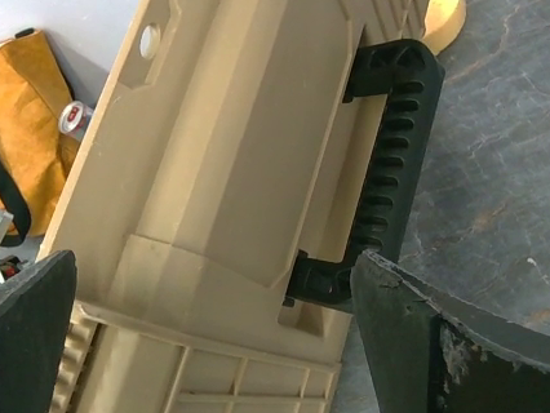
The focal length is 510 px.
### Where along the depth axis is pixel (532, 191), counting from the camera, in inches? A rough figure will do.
20 inches

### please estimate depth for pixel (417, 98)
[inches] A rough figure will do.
10 inches

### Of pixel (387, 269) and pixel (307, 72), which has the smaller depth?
pixel (387, 269)

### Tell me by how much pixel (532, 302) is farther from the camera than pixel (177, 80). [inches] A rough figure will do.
11 inches

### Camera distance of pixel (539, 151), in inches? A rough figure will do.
20 inches

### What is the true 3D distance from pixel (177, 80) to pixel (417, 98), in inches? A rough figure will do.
5 inches

